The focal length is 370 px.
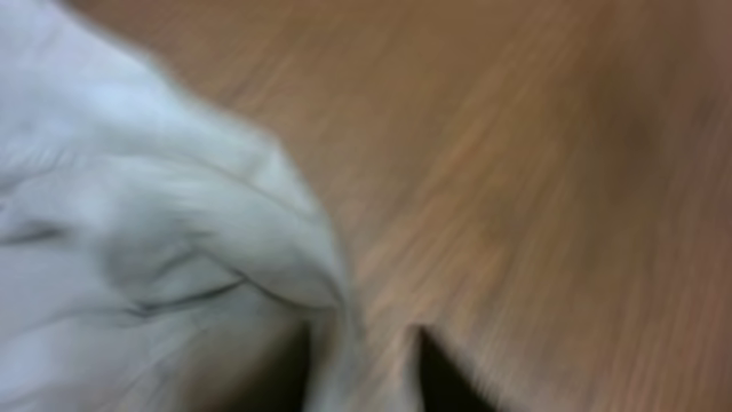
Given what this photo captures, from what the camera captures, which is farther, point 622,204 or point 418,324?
point 622,204

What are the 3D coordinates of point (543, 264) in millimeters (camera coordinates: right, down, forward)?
(113, 37, 238)

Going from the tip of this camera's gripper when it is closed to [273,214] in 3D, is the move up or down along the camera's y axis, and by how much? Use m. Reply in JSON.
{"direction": "up", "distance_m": 0.030}

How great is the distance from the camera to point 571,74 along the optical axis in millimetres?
274

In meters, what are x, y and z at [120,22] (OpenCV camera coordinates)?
(-0.136, -0.102, 0.202)

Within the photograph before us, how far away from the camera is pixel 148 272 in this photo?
0.183 meters

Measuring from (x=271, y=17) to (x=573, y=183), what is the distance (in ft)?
0.743

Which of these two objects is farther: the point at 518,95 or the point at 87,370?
the point at 518,95

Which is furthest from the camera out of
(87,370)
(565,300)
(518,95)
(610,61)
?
(610,61)

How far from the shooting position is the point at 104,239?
181mm

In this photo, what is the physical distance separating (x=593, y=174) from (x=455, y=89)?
11.6 centimetres

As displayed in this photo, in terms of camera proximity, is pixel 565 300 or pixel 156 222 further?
pixel 565 300

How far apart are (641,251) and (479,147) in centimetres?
14.0

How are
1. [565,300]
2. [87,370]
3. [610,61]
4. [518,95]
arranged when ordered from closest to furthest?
1. [87,370]
2. [565,300]
3. [518,95]
4. [610,61]

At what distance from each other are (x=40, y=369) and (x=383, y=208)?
180 mm

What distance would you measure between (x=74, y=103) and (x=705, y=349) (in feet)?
1.381

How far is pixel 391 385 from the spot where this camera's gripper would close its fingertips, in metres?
0.124

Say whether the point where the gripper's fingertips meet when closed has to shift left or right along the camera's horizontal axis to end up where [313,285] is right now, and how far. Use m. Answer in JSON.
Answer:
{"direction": "left", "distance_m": 0.028}

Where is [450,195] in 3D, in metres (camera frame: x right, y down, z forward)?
(0.051, -0.008, 0.231)

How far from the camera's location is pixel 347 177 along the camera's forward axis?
0.217 metres

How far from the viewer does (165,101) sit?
198mm

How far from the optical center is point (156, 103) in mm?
196

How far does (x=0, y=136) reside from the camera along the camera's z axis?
178 mm

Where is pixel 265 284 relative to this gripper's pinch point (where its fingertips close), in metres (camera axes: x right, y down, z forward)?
(-0.053, 0.007, 0.100)

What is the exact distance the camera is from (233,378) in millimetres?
183

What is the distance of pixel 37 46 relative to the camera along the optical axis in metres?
0.189

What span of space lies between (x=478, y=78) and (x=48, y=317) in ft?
0.904
